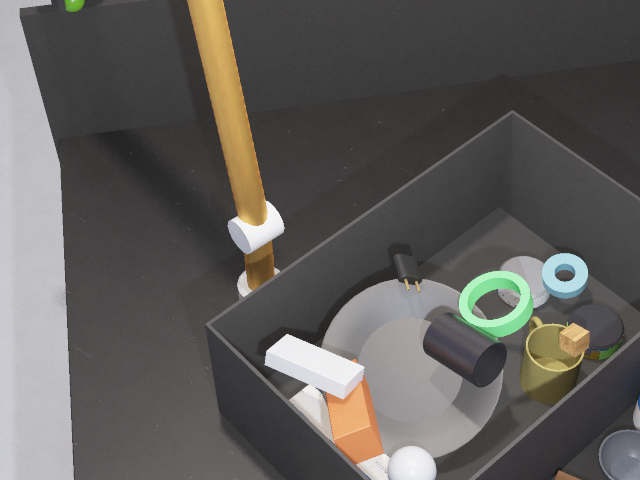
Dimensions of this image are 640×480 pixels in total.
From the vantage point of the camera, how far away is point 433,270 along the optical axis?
1906 millimetres

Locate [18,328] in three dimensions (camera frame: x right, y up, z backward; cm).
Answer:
(-67.5, -19.8, -266.2)

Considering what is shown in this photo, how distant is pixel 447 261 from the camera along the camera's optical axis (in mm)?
1917

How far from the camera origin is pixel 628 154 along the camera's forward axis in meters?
2.06

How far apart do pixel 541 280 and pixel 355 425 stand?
46.6cm

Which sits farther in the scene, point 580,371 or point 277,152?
point 277,152

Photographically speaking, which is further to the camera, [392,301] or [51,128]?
[51,128]

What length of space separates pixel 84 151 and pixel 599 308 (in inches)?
36.47

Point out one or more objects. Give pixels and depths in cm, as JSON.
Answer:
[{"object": "cube", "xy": [574, 340], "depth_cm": 166.8}]

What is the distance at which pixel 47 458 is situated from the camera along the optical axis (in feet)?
8.03

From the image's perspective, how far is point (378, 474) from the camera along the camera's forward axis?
1.63m

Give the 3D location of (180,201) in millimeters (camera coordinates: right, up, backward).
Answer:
(-237, 65, -2017)

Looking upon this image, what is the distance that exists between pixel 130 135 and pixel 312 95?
0.33m

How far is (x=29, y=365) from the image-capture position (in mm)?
2597

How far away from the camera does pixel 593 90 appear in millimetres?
2169

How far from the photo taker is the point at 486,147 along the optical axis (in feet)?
6.00

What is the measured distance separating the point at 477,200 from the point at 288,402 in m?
0.58

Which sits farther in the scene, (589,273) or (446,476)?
(589,273)
